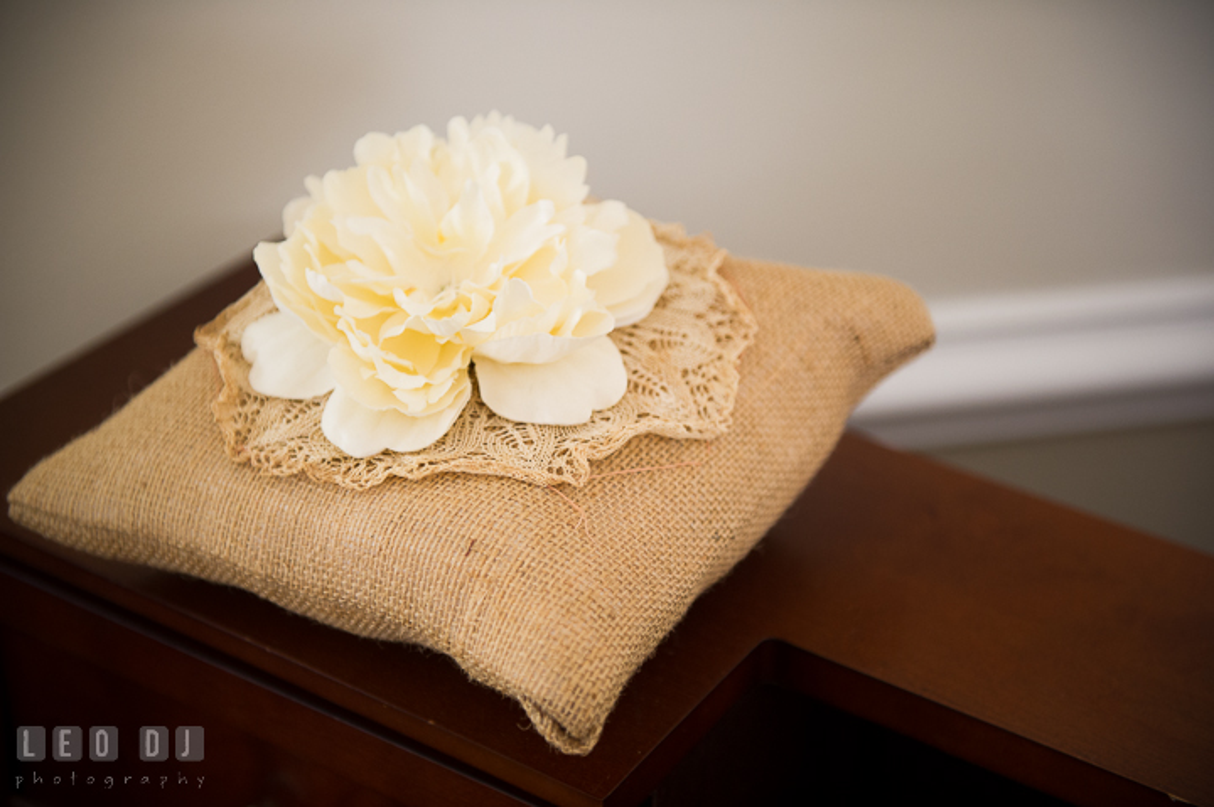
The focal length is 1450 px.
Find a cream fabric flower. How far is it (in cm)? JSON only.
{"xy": [451, 285], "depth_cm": 40.6}
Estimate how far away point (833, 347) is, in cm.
45.3
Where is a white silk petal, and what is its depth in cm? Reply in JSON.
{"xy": [555, 386], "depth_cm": 40.2}
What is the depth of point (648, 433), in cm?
41.2
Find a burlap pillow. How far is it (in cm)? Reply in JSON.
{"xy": [494, 534], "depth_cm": 38.2}
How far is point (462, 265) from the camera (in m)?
0.404
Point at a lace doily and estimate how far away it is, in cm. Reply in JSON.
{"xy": [493, 442], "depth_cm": 40.0}
